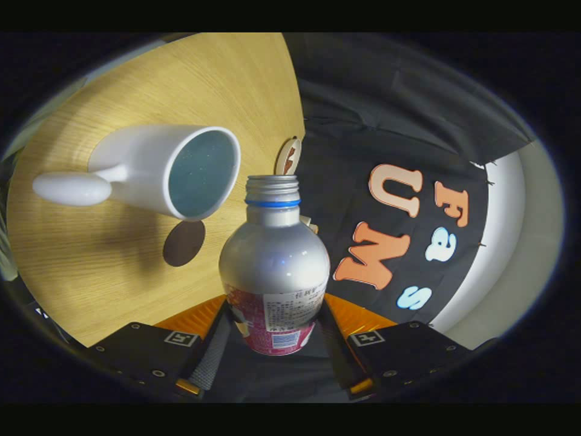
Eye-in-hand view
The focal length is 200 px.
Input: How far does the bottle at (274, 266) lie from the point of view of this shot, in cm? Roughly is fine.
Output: The bottle at (274, 266) sits about 9 cm away.
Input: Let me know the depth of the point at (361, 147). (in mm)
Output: 967 mm.
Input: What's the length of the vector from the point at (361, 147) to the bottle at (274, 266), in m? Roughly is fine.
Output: Roughly 1.07 m.
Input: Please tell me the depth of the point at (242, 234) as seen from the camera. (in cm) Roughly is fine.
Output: Looks like 10 cm.
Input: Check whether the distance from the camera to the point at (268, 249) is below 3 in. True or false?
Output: false
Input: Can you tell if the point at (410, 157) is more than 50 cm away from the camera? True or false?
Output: true
